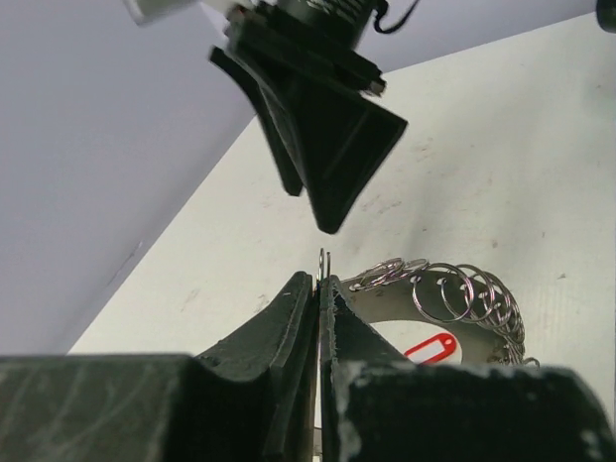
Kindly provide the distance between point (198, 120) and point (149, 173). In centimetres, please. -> 16.6 cm or so.
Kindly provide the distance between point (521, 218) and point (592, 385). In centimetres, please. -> 17.1 cm or so.
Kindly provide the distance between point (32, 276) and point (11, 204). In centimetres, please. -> 11.2 cm or so.
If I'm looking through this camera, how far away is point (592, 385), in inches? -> It's about 10.8 in away.
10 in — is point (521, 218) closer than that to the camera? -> no
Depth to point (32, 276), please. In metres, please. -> I'd estimate 0.680 m.
